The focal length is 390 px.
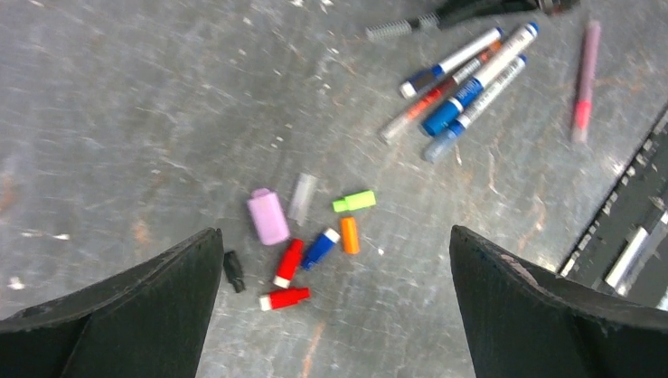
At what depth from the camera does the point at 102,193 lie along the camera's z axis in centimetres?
30.7

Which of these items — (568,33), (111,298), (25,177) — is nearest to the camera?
(111,298)

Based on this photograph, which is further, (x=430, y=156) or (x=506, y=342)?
(x=430, y=156)

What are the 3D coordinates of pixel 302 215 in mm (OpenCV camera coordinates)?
(-26, 22, 329)

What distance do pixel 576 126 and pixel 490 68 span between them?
0.11 meters

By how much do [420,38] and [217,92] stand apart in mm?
184

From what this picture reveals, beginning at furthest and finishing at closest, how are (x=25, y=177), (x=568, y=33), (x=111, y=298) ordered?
(x=568, y=33), (x=25, y=177), (x=111, y=298)

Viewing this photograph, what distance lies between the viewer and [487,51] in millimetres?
355

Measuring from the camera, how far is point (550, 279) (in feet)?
0.30

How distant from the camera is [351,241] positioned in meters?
0.33

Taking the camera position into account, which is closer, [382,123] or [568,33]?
[382,123]

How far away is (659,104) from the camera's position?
39.5 centimetres

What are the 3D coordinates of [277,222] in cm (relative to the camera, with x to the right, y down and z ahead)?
(-4.5, 2.6, 31.5)

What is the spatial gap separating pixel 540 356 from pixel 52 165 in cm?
34.3

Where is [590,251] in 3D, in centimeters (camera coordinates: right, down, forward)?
(25.8, 6.3, 38.6)

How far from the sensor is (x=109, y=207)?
0.31 meters

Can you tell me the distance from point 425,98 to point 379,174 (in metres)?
0.08

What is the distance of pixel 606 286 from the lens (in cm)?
39.0

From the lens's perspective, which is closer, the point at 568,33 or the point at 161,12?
the point at 161,12

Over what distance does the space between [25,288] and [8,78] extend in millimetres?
160

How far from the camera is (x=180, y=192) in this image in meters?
0.32

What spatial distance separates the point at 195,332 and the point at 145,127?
0.778ft

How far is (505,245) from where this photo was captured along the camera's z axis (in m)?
0.37
